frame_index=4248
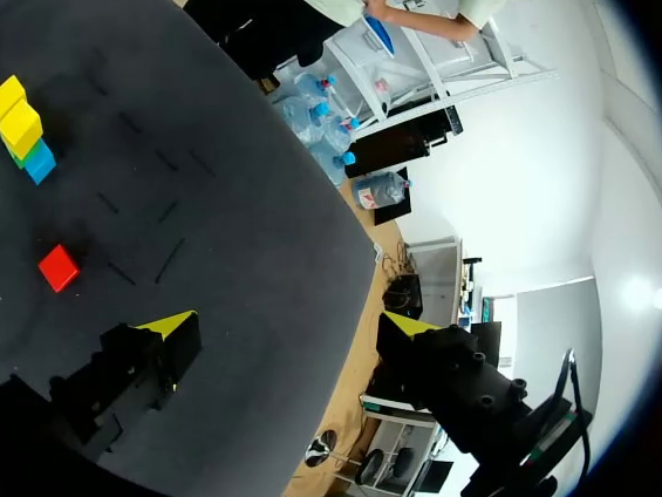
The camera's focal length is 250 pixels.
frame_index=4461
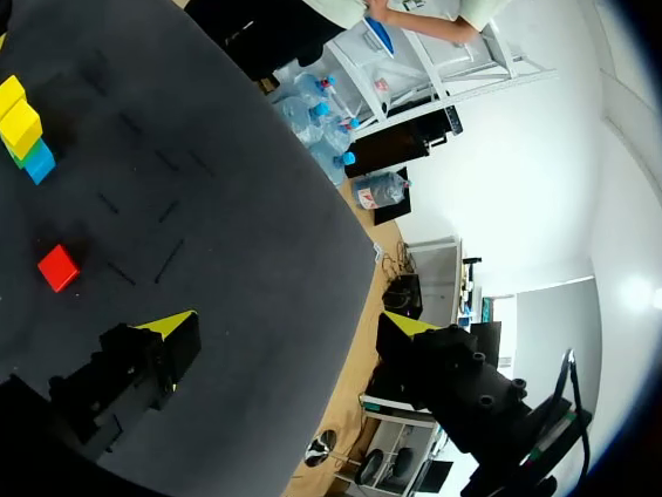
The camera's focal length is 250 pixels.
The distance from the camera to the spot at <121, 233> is 18 centimetres.
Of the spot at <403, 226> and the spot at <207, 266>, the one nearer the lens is the spot at <207, 266>.
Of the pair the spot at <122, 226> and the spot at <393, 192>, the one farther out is the spot at <393, 192>.
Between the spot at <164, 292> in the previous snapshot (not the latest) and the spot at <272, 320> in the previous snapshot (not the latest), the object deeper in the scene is the spot at <272, 320> in the previous snapshot (not the latest).
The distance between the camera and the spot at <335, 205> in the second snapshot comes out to 48 centimetres.
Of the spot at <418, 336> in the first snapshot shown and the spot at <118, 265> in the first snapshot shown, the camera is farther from the spot at <118, 265> in the first snapshot shown.
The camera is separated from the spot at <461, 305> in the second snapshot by 192 centimetres.
